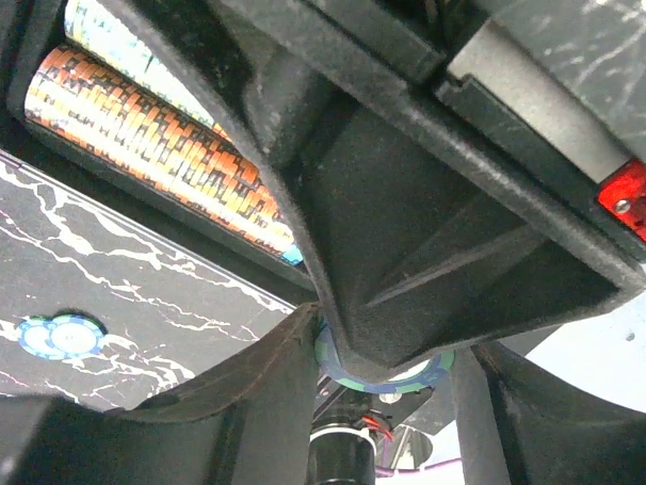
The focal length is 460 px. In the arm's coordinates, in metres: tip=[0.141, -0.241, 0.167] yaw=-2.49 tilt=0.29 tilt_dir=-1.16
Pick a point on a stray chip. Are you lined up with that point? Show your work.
Stray chip: at (59, 337)
Spot straight below the gripper: (368, 148)
Offset right in the picture: about -0.230 m
Offset up in the picture: about -0.135 m
Picture right, in the arm's axes = (cos(yaw), sin(yaw)) = (cos(-2.49), sin(-2.49)) = (-0.795, -0.606)
Picture up, in the arm's axes = (-sin(yaw), cos(yaw)) = (0.606, -0.795)
Move = offset right * picture right + offset up * picture up = -0.230 * (-0.795, -0.606) + (-0.135) * (0.606, -0.795) = (0.101, 0.247) m
Target = tip + move = (0.141, -0.241) + (0.101, 0.247) = (0.242, 0.006) m
Distance to move = sqrt(0.101^2 + 0.247^2) = 0.267 m
Lined up (within 0.02 m)? 0.267 >= 0.02, so no
